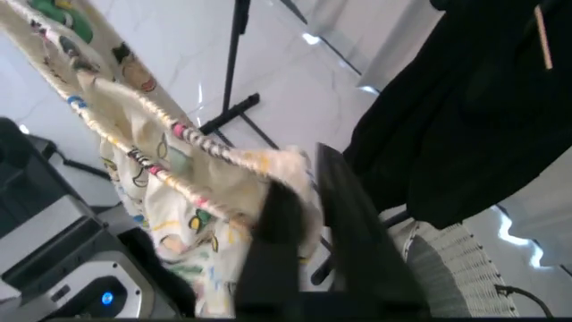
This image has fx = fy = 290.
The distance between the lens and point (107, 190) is 98.5 centimeters.
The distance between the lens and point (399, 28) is 129.8 centimeters.
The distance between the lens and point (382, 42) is 138.0 centimeters.
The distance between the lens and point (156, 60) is 130.2 centimeters.
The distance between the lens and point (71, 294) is 45.5 centimeters.
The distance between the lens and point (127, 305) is 46.2 centimeters.
